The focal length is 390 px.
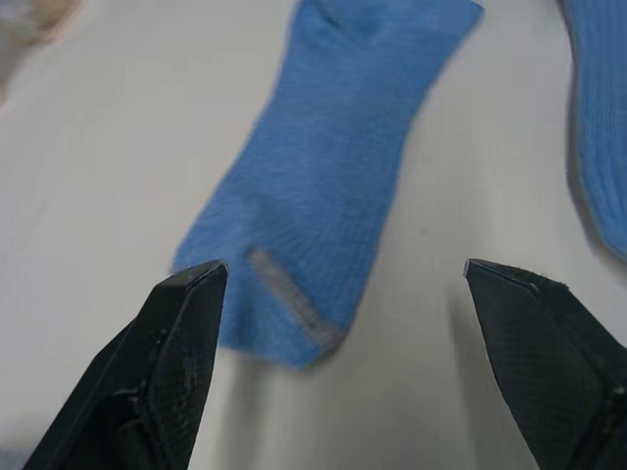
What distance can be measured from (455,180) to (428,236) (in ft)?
0.080

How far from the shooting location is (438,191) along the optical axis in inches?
5.47

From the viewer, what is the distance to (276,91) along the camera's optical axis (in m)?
0.192

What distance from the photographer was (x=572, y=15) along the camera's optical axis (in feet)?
0.503

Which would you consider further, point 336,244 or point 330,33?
point 330,33

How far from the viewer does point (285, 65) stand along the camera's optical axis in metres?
0.200

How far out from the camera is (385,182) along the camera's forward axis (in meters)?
0.147

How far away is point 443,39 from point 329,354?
147 millimetres

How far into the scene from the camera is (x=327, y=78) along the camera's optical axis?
0.600 ft

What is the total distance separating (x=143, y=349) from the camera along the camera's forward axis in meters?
0.062

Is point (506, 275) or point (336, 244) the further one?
point (336, 244)

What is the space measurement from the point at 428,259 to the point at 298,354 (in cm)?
5.2

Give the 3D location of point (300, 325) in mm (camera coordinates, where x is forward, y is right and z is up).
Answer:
(123, -4, -29)

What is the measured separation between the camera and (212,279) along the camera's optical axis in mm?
89

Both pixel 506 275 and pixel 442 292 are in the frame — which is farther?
pixel 442 292

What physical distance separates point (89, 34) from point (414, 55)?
327 millimetres

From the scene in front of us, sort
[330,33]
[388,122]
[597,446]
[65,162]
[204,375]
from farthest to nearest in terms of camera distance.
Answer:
[65,162] → [330,33] → [388,122] → [204,375] → [597,446]

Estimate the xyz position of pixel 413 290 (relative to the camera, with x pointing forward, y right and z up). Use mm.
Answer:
(124, 32, -18)

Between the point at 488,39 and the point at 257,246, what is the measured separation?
13.4 centimetres

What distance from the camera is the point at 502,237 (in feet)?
0.406

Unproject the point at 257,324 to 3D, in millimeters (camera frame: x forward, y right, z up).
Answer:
(124, -18, -29)

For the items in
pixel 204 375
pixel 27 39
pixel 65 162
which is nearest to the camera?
pixel 204 375

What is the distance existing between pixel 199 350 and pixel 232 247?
0.062m
